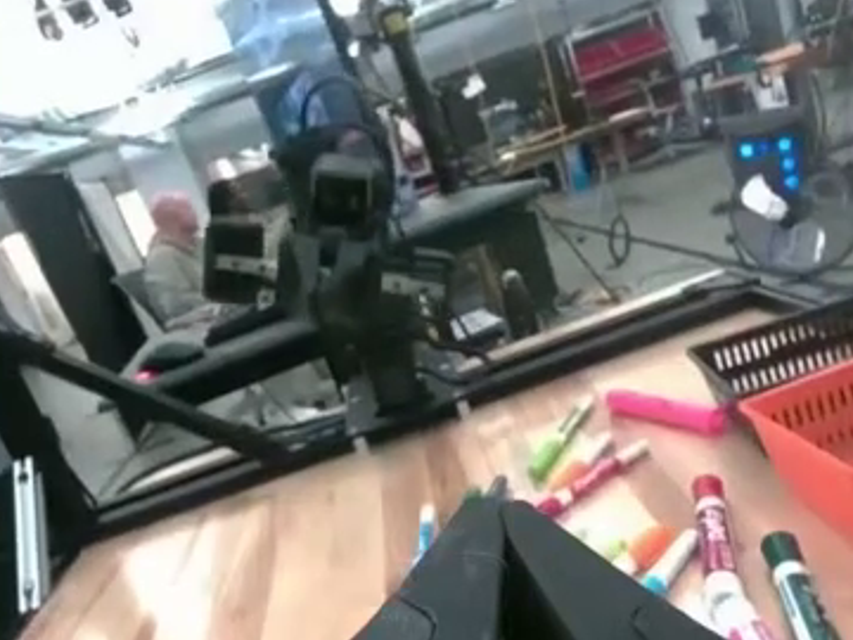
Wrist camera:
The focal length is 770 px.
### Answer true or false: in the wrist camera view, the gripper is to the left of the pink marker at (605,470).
true

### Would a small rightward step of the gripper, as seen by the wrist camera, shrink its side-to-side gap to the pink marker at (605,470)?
yes

